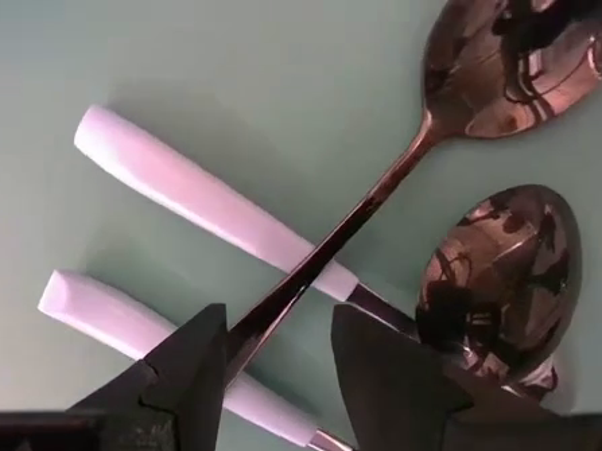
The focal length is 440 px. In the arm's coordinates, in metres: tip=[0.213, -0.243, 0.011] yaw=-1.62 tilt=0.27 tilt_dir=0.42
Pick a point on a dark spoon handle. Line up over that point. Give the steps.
Dark spoon handle: at (256, 325)
Spot straight below the gripper: (282, 314)
Gap right in the picture ≈ -0.007 m
Gap up in the picture ≈ -0.003 m
Picture right, in the arm's axes = (cos(yaw), sin(yaw)) = (cos(-1.62), sin(-1.62)) = (-0.049, -0.999)
Picture up, in the arm's axes = (-sin(yaw), cos(yaw)) = (0.999, -0.049)
Move = gap right × picture right + gap up × picture up = -0.007 × (-0.049, -0.999) + (-0.003) × (0.999, -0.049) = (-0.003, 0.007) m
New position = tip + move = (0.213, -0.243) + (-0.003, 0.007) = (0.210, -0.236) m
Length of the move = √((-0.003)² + 0.007²) = 0.008 m
Lined up to begin with (within 0.02 m)? 0.008 < 0.02, so yes
